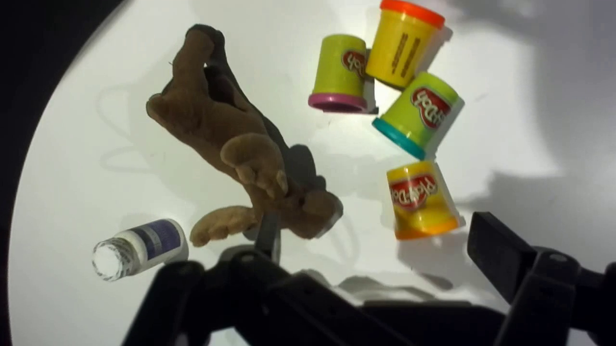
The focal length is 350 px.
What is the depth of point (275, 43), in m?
0.34
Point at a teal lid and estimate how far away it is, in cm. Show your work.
Position in the image: (386, 129)
Edges: (374, 120), (424, 157)
Span in the image = √((424 − 374)² + (157 − 120)²) = 62 px
Real span ≈ 4.8 cm
Distance = focal length × real span ÷ span in the image = 350 × 4.8 ÷ 62 = 27.1 cm
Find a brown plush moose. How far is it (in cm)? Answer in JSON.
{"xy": [204, 111], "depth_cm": 29.3}
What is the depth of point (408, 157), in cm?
31.0
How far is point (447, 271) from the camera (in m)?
0.31
